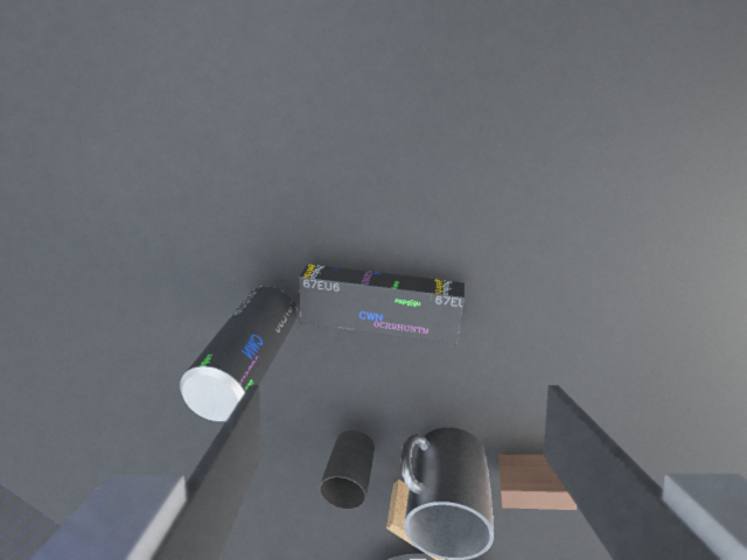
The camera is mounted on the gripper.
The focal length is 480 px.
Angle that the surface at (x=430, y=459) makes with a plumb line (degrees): 3
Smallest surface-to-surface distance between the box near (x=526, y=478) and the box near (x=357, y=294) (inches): 6.5
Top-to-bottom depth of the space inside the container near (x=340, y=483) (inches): 2.3
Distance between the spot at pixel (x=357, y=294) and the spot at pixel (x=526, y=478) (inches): 10.2
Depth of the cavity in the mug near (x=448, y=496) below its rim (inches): 3.7
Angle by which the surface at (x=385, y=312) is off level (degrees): 0
